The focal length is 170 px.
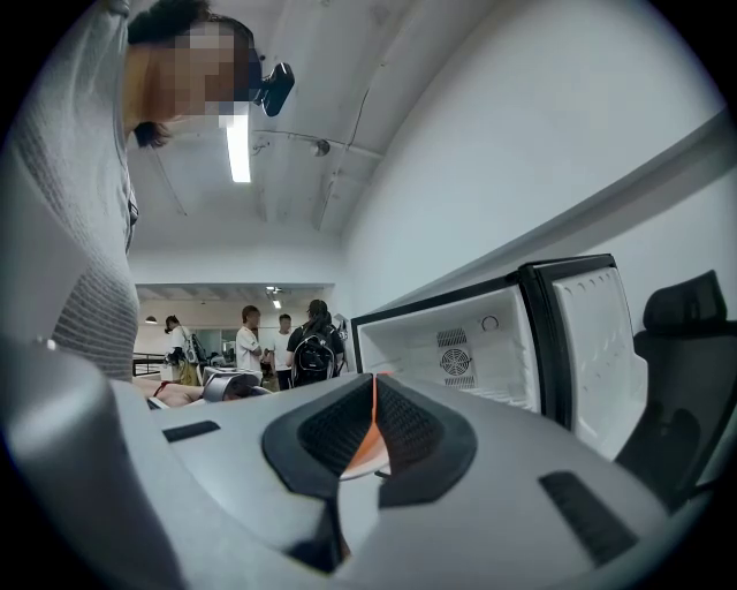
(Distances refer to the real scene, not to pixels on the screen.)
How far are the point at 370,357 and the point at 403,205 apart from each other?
148.0 centimetres

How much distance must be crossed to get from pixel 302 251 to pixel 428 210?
2310 mm

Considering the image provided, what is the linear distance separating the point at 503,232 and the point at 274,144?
2361 mm

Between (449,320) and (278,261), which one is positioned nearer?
(449,320)

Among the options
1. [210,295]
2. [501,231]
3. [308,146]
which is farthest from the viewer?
[210,295]

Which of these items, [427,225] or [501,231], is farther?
[427,225]

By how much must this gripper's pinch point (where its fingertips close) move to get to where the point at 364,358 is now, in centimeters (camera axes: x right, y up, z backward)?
(-1.0, -12.4, -33.7)

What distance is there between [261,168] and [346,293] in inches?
90.11

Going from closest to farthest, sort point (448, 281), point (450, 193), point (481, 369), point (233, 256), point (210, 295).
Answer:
point (481, 369) < point (450, 193) < point (448, 281) < point (233, 256) < point (210, 295)

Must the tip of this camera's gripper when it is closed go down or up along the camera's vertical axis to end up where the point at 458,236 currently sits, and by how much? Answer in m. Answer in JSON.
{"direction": "up", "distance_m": 0.408}

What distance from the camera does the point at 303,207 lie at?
2634 mm

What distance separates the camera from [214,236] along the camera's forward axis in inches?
85.66

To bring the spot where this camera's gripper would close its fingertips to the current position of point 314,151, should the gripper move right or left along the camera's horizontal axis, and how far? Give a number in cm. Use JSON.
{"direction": "left", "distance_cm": 55.3}

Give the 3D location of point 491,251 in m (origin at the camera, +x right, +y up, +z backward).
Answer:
(0.656, 0.221, -0.828)

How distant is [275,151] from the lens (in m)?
1.561

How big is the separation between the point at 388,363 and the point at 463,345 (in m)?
0.239

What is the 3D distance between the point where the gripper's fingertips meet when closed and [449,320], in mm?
486

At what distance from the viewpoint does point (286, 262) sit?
2696mm

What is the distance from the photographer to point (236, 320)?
145.14 inches

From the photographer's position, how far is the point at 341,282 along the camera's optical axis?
10.078ft

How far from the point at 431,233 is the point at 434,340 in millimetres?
956

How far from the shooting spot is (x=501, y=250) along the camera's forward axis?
0.812 metres

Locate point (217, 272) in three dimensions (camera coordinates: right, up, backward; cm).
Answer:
(-235.6, 30.1, -214.2)

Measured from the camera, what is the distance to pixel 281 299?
4.036 m

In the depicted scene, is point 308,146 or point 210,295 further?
point 210,295

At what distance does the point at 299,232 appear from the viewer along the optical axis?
290.4cm

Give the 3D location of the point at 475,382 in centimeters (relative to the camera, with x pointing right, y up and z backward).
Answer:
(31.0, -26.8, -44.0)
